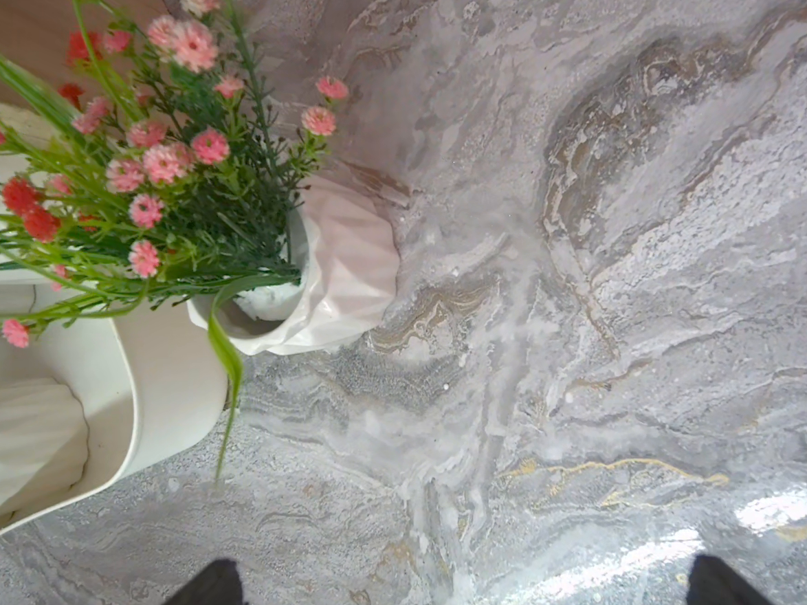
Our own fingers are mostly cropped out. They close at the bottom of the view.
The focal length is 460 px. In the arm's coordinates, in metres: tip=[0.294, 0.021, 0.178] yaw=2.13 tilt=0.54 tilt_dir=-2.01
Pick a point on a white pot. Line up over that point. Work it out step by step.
White pot: pixel (317, 314)
Spot straight below the gripper: (555, 416)
Gap right in the picture: about -0.103 m
Gap up in the picture: about 0.052 m
Picture right, in the arm's axes = (cos(yaw), sin(yaw)) = (cos(2.13), sin(2.13)) = (-0.531, 0.848)
Picture up, in the arm's axes = (-sin(yaw), cos(yaw)) = (-0.848, -0.531)
Move = gap right * picture right + gap up * picture up = -0.103 * (-0.531, 0.848) + 0.052 * (-0.848, -0.531) = (0.011, -0.115) m
New position = tip + move = (0.294, 0.021) + (0.011, -0.115) = (0.305, -0.094) m
Distance to move = sqrt(0.011^2 + (-0.115)^2) = 0.116 m
Lined up before moving (within 0.02 m)? 0.116 >= 0.02, so no
